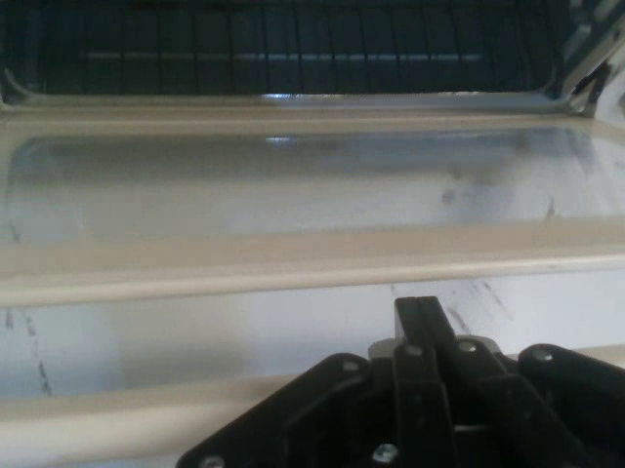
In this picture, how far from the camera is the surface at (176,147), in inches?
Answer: 16.3
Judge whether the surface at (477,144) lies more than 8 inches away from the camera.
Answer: Yes
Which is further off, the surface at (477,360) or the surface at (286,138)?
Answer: surface at (286,138)
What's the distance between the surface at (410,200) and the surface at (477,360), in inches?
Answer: 11.9
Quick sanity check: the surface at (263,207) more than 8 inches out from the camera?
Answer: Yes
